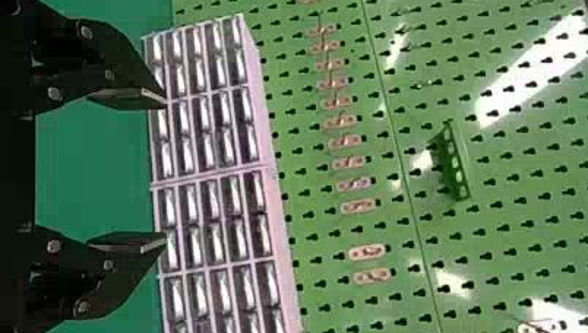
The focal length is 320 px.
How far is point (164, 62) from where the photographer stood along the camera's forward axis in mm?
650

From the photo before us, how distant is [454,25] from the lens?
0.750 meters

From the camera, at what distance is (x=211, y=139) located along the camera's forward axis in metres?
0.602

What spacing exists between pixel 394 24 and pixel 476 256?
22.33 inches

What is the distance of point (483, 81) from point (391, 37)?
236mm

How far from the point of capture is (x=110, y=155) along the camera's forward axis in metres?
0.509

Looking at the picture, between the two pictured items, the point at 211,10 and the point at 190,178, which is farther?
the point at 211,10

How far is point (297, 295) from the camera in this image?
673 millimetres

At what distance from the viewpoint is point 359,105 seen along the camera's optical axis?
2.429 feet

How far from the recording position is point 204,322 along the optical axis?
0.541 m

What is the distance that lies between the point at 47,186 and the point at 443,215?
68.7cm

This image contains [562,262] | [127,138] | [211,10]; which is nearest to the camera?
[127,138]

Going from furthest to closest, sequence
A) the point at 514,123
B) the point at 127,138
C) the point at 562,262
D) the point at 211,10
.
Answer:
the point at 211,10
the point at 514,123
the point at 562,262
the point at 127,138

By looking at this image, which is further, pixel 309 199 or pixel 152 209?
pixel 309 199

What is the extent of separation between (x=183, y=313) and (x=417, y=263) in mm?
465

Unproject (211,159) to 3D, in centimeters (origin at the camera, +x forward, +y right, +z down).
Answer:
(59.4, -15.4, -1.2)

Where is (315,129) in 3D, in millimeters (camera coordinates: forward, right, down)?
(758, 51, -89)

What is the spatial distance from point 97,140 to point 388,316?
0.624 metres

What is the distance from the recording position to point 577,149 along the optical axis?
25.79 inches

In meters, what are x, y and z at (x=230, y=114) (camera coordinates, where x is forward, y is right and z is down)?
(0.607, -0.121, -0.099)

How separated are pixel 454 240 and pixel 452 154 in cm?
18.1

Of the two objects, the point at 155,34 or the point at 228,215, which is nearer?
the point at 228,215

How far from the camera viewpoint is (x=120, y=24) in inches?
23.93
